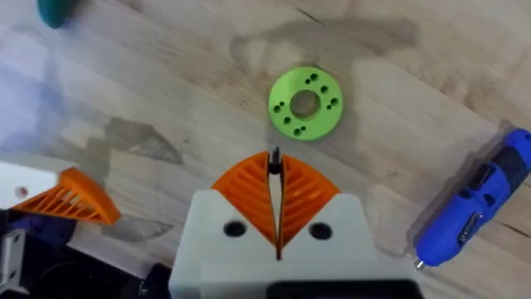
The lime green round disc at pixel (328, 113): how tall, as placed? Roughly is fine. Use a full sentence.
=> The lime green round disc at pixel (328, 113) rises 21 mm from the table.
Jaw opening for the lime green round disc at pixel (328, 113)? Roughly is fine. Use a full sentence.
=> Edge to edge, the lime green round disc at pixel (328, 113) spans 85 mm.
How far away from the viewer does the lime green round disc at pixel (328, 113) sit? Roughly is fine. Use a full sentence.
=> As far as I can tell, the lime green round disc at pixel (328, 113) is 360 mm from the camera.
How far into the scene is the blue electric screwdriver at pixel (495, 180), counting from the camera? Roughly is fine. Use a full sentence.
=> From the viewpoint of this photo, the blue electric screwdriver at pixel (495, 180) is 367 mm away.
